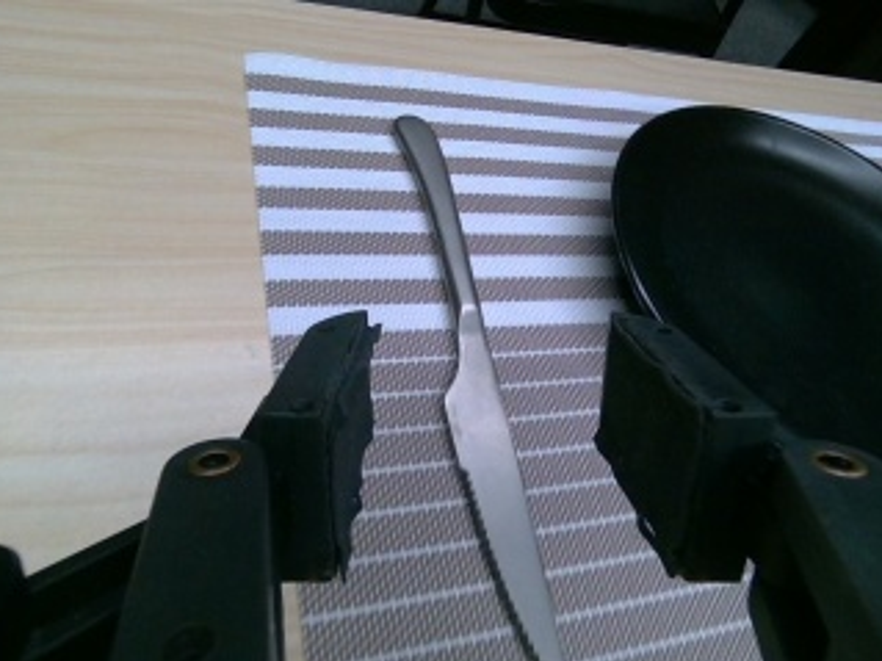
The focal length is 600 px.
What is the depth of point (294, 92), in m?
0.267
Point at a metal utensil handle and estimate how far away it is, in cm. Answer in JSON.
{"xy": [416, 139], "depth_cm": 26.2}
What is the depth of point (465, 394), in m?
0.206
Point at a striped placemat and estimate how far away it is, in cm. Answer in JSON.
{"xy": [532, 136], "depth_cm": 29.4}
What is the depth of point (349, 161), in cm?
25.3
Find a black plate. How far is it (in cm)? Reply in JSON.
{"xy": [794, 258], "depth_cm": 28.4}
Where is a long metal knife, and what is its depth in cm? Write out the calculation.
Pixel: (474, 405)
Endpoints: (445, 398), (499, 385)
Apparent size = √((499 − 445)² + (398 − 385)²) = 56 px
Real size ≈ 2.0 cm
Depth = focal length × real size ÷ apparent size = 600 × 2.0 ÷ 56 = 21.4 cm
